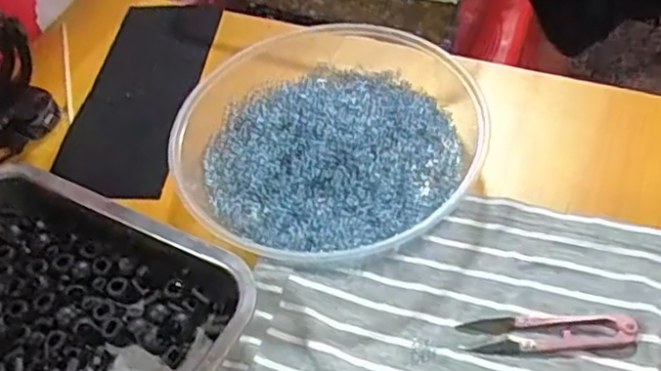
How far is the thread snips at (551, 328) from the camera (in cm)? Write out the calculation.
Edge pixels: (455, 329), (638, 324)
Actual size ≈ 11.2 cm
Size in pixels = sqrt((638 - 455)^2 + (329 - 324)^2) = 183 px
Focal length ≈ 670 px
Distance from the camera = focal length * actual size / size in pixels = 670 * 11.2 / 183 = 41.0 cm
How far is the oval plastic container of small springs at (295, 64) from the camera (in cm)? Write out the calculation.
Edge pixels: (168, 144), (487, 144)
Actual size ≈ 24.7 cm
Size in pixels = 487 - 168 = 319 px
Distance from the camera = focal length * actual size / size in pixels = 670 * 24.7 / 319 = 51.9 cm
